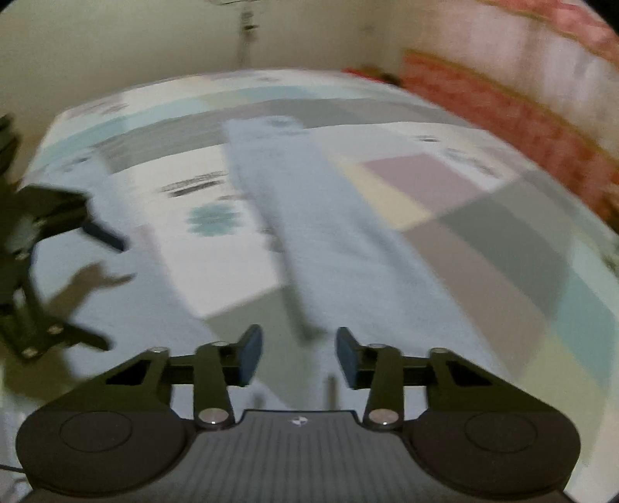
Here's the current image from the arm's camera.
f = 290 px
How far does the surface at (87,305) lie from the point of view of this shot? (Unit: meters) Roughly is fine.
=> 0.22 meters
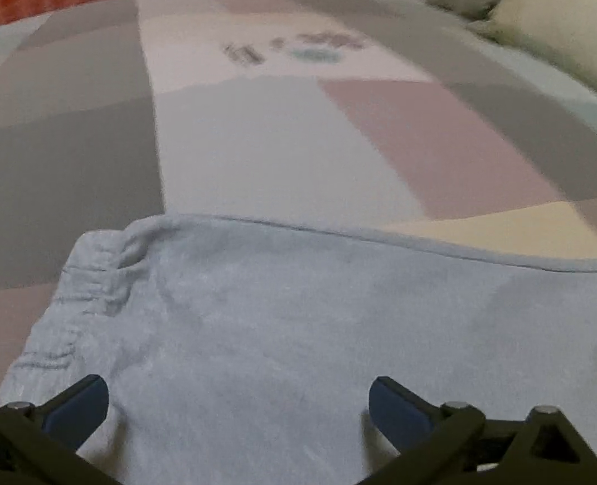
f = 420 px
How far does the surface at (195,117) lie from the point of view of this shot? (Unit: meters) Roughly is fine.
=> 0.35 meters
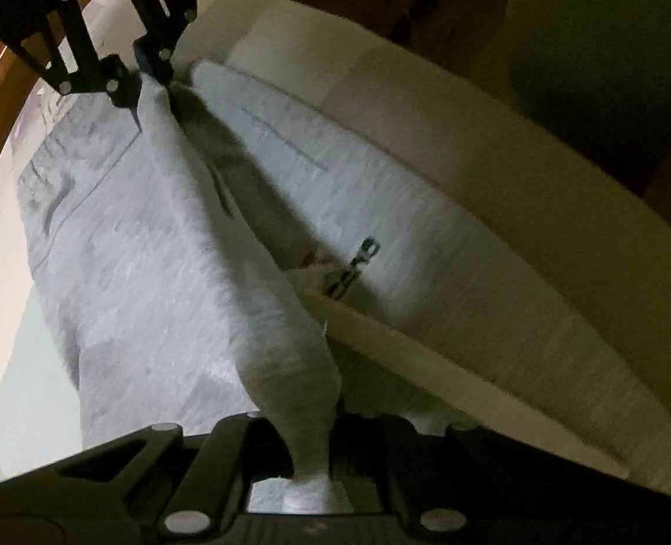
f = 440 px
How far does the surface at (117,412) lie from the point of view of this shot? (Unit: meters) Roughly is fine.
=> 0.21 meters
